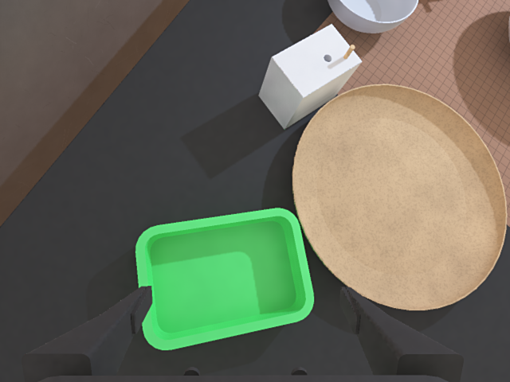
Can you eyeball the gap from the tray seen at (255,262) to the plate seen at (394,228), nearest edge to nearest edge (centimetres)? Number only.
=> 0.5
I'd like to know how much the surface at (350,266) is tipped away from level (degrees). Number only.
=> 18
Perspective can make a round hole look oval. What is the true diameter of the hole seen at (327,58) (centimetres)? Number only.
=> 0.8
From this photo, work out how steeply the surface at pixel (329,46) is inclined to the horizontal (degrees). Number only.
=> 0
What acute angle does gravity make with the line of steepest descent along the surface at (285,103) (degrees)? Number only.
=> 0
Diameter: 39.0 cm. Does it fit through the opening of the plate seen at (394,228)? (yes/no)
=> no
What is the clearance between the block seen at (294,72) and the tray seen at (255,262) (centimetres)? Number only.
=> 9.3
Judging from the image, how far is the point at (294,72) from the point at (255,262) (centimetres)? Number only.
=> 17.6
